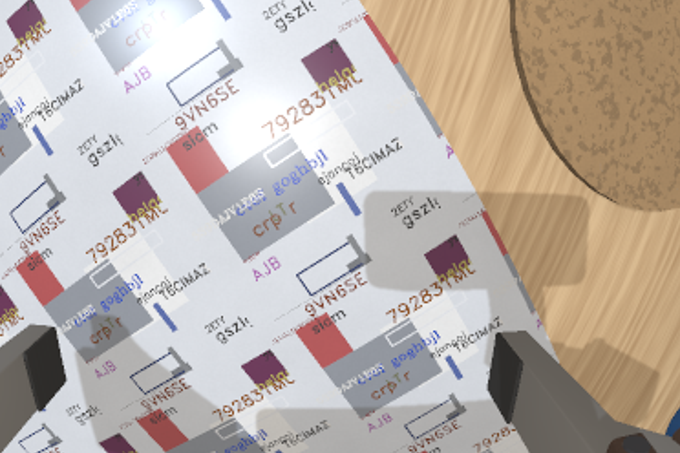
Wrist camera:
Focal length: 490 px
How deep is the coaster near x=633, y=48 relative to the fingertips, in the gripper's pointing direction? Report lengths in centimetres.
2.6 centimetres
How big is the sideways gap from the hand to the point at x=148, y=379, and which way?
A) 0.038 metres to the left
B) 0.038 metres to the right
A)
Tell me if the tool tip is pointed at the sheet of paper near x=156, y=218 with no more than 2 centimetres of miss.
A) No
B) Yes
A)
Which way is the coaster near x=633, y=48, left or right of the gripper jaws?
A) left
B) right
B)
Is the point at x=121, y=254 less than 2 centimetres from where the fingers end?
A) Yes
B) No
B)
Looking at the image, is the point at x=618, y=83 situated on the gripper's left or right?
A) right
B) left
A)
